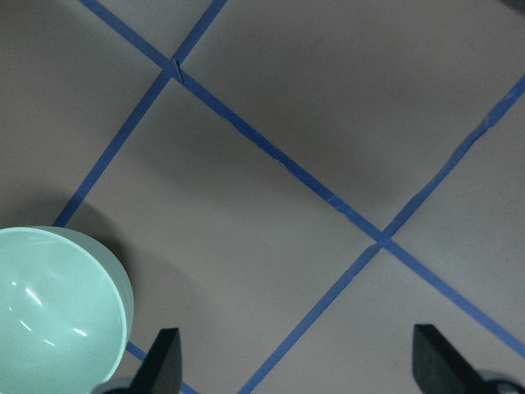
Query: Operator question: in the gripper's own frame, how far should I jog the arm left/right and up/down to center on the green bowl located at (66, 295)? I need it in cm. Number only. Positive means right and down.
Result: [-19.7, 5.3]
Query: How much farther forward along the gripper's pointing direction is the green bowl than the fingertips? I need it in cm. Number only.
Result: 18.5
